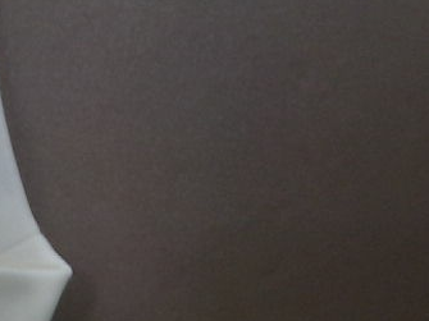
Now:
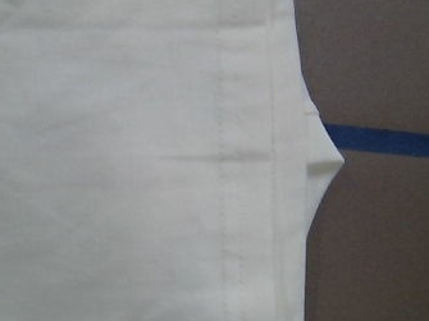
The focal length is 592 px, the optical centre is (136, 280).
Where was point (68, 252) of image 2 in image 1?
out of view
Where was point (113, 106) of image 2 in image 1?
out of view
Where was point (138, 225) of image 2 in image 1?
out of view
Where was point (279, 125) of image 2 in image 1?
out of view
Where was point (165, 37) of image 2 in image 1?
out of view
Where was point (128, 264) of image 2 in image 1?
out of view
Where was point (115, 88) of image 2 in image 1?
out of view
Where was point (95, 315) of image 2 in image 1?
out of view
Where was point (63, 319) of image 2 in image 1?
out of view
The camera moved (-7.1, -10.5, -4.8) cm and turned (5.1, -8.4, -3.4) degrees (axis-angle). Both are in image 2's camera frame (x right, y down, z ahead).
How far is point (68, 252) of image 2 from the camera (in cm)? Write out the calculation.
Match in image 1: out of view, so can't triangulate
Depth by eye ≈ 21.3 cm
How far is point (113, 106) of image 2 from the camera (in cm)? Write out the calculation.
Match in image 1: out of view, so can't triangulate
Depth by eye ≈ 22.0 cm
